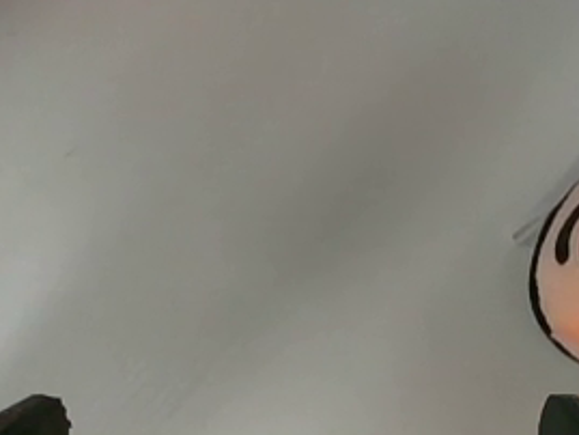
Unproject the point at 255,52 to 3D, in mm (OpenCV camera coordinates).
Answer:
(-18, -85, 454)

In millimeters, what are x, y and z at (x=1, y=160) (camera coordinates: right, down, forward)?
(-155, -30, 465)

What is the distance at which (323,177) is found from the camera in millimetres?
421

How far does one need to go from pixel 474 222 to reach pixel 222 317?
0.421 feet

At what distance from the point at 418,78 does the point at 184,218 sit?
0.137m

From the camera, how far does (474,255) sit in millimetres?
392

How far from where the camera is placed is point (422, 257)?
0.396 metres

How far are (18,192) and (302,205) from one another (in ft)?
0.508

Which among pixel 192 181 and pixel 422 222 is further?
pixel 192 181

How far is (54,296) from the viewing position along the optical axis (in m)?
0.430

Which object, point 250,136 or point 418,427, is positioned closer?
point 418,427

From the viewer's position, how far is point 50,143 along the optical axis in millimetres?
462

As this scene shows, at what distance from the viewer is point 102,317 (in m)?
0.421

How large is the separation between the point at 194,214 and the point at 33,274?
0.090m

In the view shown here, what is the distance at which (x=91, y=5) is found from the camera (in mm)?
486

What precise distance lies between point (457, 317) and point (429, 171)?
0.074 meters

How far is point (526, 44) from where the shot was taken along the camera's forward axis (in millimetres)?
423

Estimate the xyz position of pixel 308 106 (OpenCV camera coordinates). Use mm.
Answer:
(10, -56, 436)

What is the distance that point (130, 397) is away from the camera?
0.403m

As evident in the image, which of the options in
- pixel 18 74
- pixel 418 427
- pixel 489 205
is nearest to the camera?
pixel 418 427

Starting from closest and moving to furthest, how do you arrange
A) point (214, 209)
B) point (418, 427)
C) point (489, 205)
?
point (418, 427)
point (489, 205)
point (214, 209)

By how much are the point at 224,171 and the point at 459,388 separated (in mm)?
160
